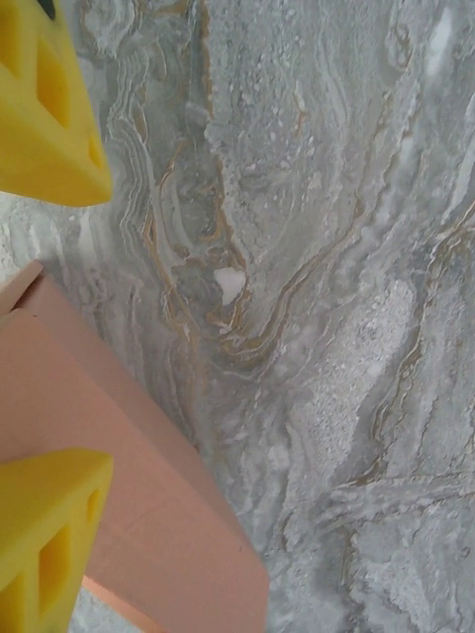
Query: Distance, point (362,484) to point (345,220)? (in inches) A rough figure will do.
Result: 8 inches
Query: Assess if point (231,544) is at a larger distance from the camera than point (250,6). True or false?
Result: false
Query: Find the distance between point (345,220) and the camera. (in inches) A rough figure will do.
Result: 9 inches
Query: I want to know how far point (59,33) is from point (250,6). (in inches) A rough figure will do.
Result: 6 inches
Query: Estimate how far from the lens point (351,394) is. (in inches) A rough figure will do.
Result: 11 inches
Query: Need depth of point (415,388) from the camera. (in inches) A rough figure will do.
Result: 12 inches
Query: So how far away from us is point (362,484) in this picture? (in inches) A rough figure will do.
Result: 12 inches
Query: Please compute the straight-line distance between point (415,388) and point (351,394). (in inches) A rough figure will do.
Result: 2 inches
